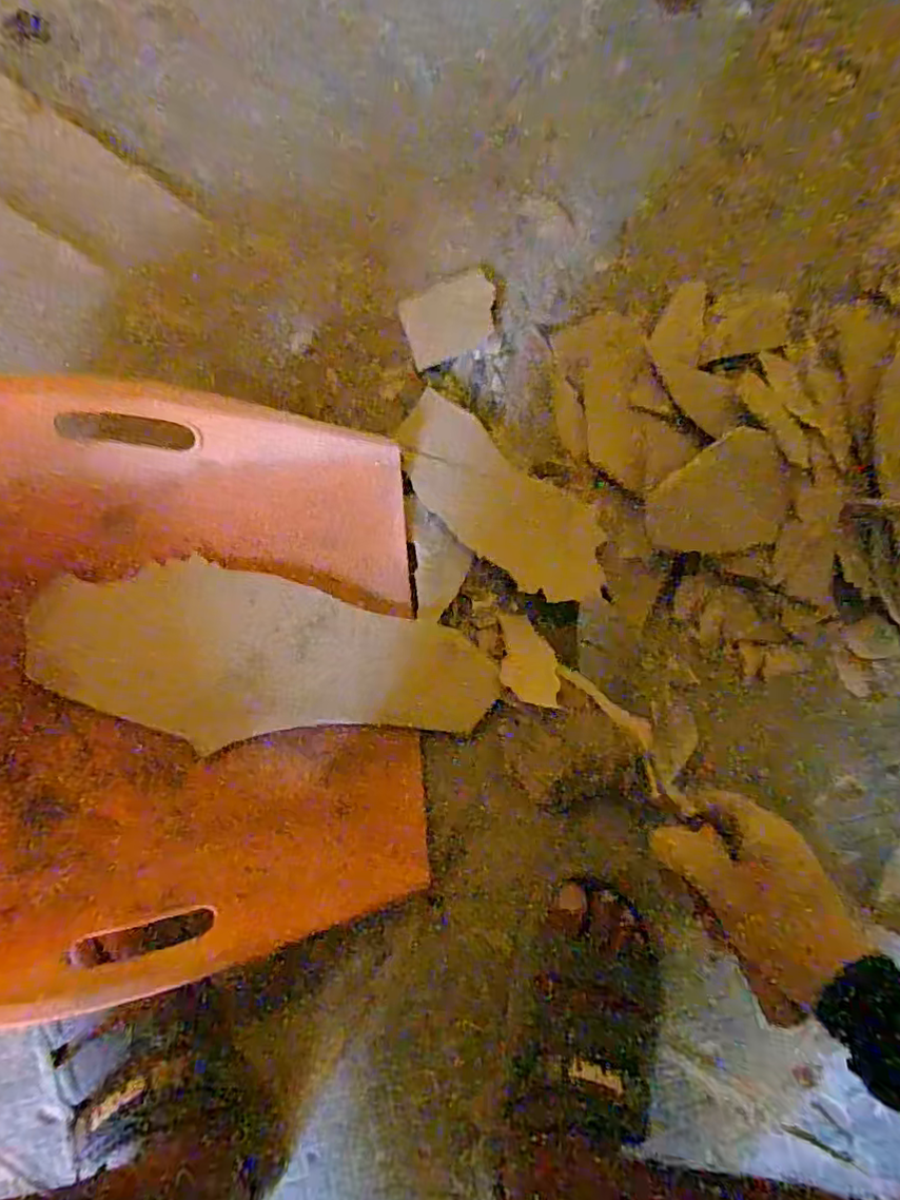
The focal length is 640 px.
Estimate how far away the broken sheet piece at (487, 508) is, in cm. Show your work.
Edge pixels: (400, 427), (602, 585)
Real span ≈ 21.3 cm
Apparent span = sqrt((602 - 400)^2 + (585 - 427)^2) = 256 px
Depth = focal length * real span / apparent span = 640 * 21.3 / 256 = 53.2 cm
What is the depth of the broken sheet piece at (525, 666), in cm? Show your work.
Edge pixels: (525, 617), (528, 704)
Real span ≈ 7.0 cm
Apparent span = sqrt((528 - 525)^2 + (704 - 617)^2) = 87 px
Depth = focal length * real span / apparent span = 640 * 7.0 / 87 = 51.5 cm
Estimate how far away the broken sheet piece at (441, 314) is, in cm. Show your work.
Edge pixels: (403, 332), (496, 295)
Real span ≈ 8.7 cm
Apparent span = sqrt((496 - 403)^2 + (332 - 295)^2) = 100 px
Depth = focal length * real span / apparent span = 640 * 8.7 / 100 = 55.7 cm
